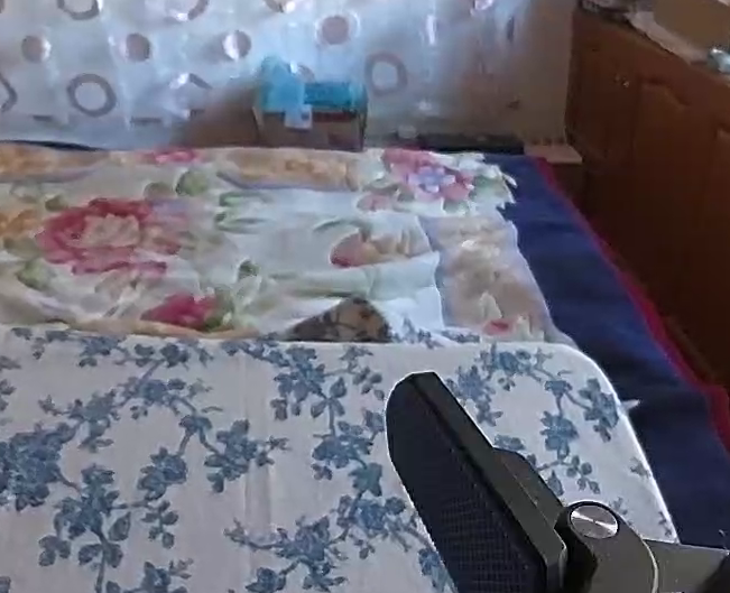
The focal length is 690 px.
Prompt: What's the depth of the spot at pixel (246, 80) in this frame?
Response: 2.005 m

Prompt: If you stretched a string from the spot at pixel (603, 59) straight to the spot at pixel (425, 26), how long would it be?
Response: 0.567 m

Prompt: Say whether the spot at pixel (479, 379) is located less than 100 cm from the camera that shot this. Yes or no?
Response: Yes

